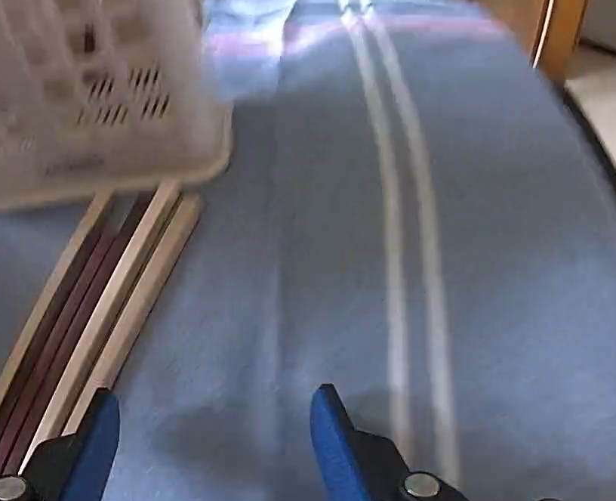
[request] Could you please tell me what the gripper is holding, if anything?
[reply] The gripper's fingers are open and it isn't holding anything.
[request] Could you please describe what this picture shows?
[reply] An open gripper with blue-lined fingers is above a blue cloth with pale stripes, where some light and dark sticks lie beside a white plastic basket.
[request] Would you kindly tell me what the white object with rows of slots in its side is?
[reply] A plastic basket
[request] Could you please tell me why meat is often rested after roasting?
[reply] Resting lets the juices settle back into the meat, so less of them run out when it is sliced.
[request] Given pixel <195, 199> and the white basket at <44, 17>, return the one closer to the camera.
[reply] white basket at <44, 17>
